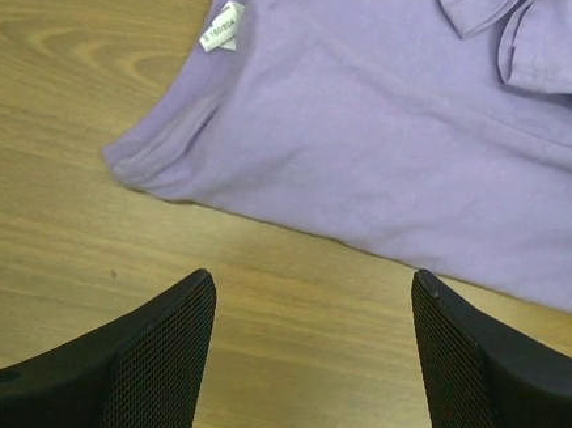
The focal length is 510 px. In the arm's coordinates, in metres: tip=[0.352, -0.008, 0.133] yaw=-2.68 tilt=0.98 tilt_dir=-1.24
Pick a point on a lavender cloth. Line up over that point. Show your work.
Lavender cloth: pixel (481, 90)
Where the gripper would land: (278, 269)
Error right in the image: about 0.116 m
Error up in the image: about 0.101 m
Image right, in the arm's axes = (cos(yaw), sin(yaw)) = (cos(-2.68), sin(-2.68)) = (-0.895, -0.445)
Image up, in the arm's axes = (-sin(yaw), cos(yaw)) = (0.445, -0.895)
Move = error right * image right + error up * image up = 0.116 * (-0.895, -0.445) + 0.101 * (0.445, -0.895) = (-0.059, -0.142) m
Goal = tip + move = (0.352, -0.008) + (-0.059, -0.142) = (0.293, -0.150) m
Distance to move = sqrt((-0.059)^2 + (-0.142)^2) = 0.154 m
Lined up before moving (within 0.02 m)? 0.154 >= 0.02, so no
